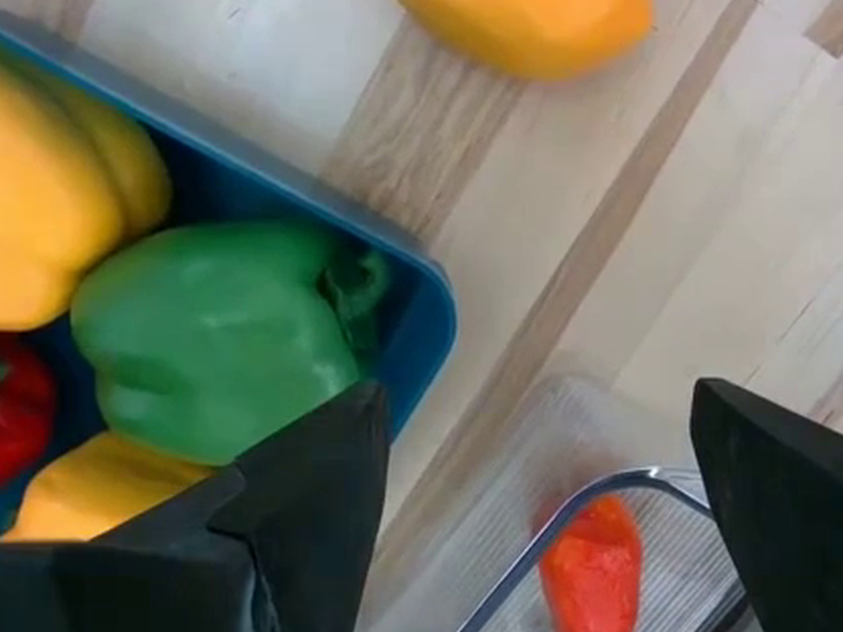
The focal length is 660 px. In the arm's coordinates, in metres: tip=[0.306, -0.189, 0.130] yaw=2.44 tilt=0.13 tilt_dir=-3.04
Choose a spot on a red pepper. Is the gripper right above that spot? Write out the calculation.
Red pepper: pixel (588, 568)
Going straight down, the gripper lands at: (476, 256)
Gap right in the image ≈ 0.040 m
Gap up in the image ≈ -0.114 m
Image right, in the arm's axes = (cos(yaw), sin(yaw)) = (cos(2.44), sin(2.44)) = (-0.764, 0.645)
Image up, in the arm's axes = (-sin(yaw), cos(yaw)) = (-0.645, -0.764)
Move = gap right × image right + gap up × image up = 0.040 × (-0.764, 0.645) + (-0.114) × (-0.645, -0.764) = (0.043, 0.113) m
New position = tip + move = (0.306, -0.189) + (0.043, 0.113) = (0.349, -0.076) m
Length of the move = √(0.043² + 0.113²) = 0.121 m
Lined up (within 0.02 m)? 0.121 ≥ 0.02, so no
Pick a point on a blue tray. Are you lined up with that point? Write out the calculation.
Blue tray: pixel (278, 189)
Going straight down, the gripper lands at: (476, 256)
Gap right in the image ≈ -0.055 m
Gap up in the image ≈ 0.031 m
Image right, in the arm's axes = (cos(yaw), sin(yaw)) = (cos(2.44), sin(2.44)) = (-0.764, 0.645)
Image up, in the arm's axes = (-sin(yaw), cos(yaw)) = (-0.645, -0.764)
Move = gap right × image right + gap up × image up = -0.055 × (-0.764, 0.645) + 0.031 × (-0.645, -0.764) = (0.022, -0.059) m
New position = tip + move = (0.306, -0.189) + (0.022, -0.059) = (0.328, -0.248) m
Length of the move = √(0.022² + (-0.059)²) = 0.063 m
Lined up (within 0.02 m)? 0.063 ≥ 0.02, so no
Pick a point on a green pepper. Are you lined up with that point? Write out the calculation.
Green pepper: pixel (223, 312)
Going straight down, the gripper lands at: (476, 256)
Gap right in the image ≈ -0.072 m
Gap up in the image ≈ 0.000 m
Image right, in the arm's axes = (cos(yaw), sin(yaw)) = (cos(2.44), sin(2.44)) = (-0.764, 0.645)
Image up, in the arm's axes = (-sin(yaw), cos(yaw)) = (-0.645, -0.764)
Move = gap right × image right + gap up × image up = -0.072 × (-0.764, 0.645) + 0.000 × (-0.645, -0.764) = (0.055, -0.046) m
New position = tip + move = (0.306, -0.189) + (0.055, -0.046) = (0.361, -0.235) m
Length of the move = √(0.055² + (-0.046)²) = 0.072 m
Lined up (within 0.02 m)? 0.072 ≥ 0.02, so no
